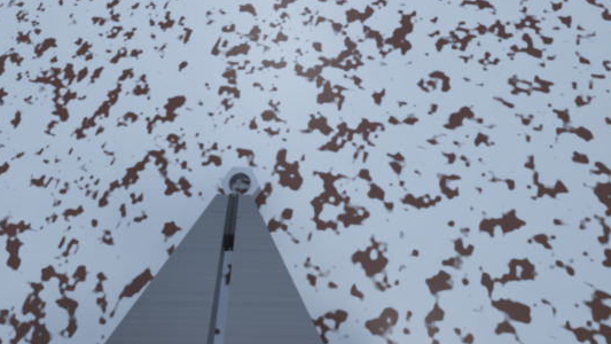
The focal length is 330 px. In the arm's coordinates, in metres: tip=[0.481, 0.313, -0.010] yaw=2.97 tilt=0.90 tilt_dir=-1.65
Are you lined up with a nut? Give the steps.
Nut: pixel (237, 176)
Where the gripper would land if lowered straight down: (238, 205)
Gap right in the picture ≈ 0.000 m
Gap up in the picture ≈ 0.013 m
Picture right, in the arm's axes = (cos(yaw), sin(yaw)) = (cos(2.97), sin(2.97)) = (-0.985, 0.171)
Picture up, in the arm's axes = (-sin(yaw), cos(yaw)) = (-0.171, -0.985)
Move = gap right × picture right + gap up × picture up = 0.000 × (-0.985, 0.171) + 0.013 × (-0.171, -0.985) = (-0.002, -0.013) m
Target = tip + move = (0.481, 0.313) + (-0.002, -0.013) = (0.479, 0.300) m
Length of the move = √((-0.002)² + (-0.013)²) = 0.013 m
Lined up (within 0.02 m)? 0.013 < 0.02, so yes
